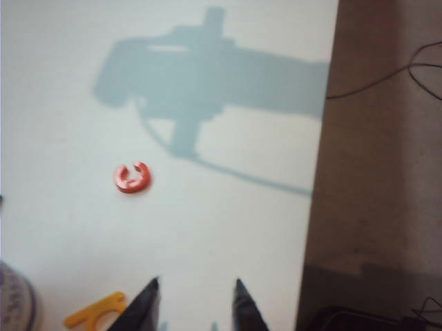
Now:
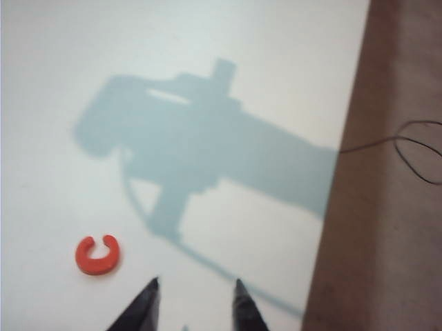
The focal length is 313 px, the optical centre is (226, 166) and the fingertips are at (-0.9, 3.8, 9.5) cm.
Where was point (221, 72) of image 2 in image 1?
[211, 18]
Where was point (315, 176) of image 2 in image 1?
[311, 87]
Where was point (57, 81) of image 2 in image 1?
[70, 53]
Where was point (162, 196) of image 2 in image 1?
[177, 128]
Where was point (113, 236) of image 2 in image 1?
[143, 162]
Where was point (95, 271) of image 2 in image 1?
[132, 190]
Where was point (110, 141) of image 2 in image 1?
[124, 92]
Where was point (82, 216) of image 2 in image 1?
[113, 151]
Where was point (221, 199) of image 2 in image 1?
[228, 122]
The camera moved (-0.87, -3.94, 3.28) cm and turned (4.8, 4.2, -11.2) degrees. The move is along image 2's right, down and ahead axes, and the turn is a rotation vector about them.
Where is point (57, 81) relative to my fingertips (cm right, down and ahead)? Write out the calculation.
Same point in image 1: (70, 53)
Lens distortion: small
Without the rotation = (70, 53) rotated by (-4.8, -4.2, 11.2) degrees = (69, 48)
Shift in y = 48 - 81 = -33 px
Pixels from centre = 48 - 166 = -118 px
Depth = (focal length * move down - pixels from centre * move ahead) / shift = (313 * (-3.94) - (-118) * 3.28) / (-33) = (-1233.22 - (-387.04)) / (-33) = -846.18 / (-33) = 25.6 cm
Right of the camera = (x - centre x) * depth / focal length = (57 - 226) * 25.6 / 313 = -13.8 cm
Down from the camera = (y - centre y) * depth / focal length = (81 - 166) * 25.6 / 313 = -7.0 cm
Offset = (right, down, depth) - fingertips = (-13.8, -7.0, 25.6) - (-0.9, 3.8, 9.5) = (-12.9, -10.8, 16.1) cm
Would the fingertips close on that exact spot? no
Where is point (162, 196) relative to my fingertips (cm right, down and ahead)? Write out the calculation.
Same point in image 1: (177, 128)
Lens distortion: small
Without the rotation = (177, 128) rotated by (-4.8, -4.2, 11.2) degrees = (160, 143)
Shift in y = 143 - 196 = -53 px
Pixels from centre = 143 - 166 = -23 px
Depth = (focal length * move down - pixels from centre * move ahead) / shift = (313 * (-3.94) - (-23) * 3.28) / (-53) = (-1233.22 - (-75.44)) / (-53) = -1157.78 / (-53) = 21.8 cm
Right of the camera = (x - centre x) * depth / focal length = (162 - 226) * 21.8 / 313 = -4.5 cm
Down from the camera = (y - centre y) * depth / focal length = (196 - 166) * 21.8 / 313 = 2.1 cm
Offset = (right, down, depth) - fingertips = (-4.5, 2.1, 21.8) - (-0.9, 3.8, 9.5) = (-3.6, -1.7, 12.3) cm
Would the fingertips close on that exact spot? no
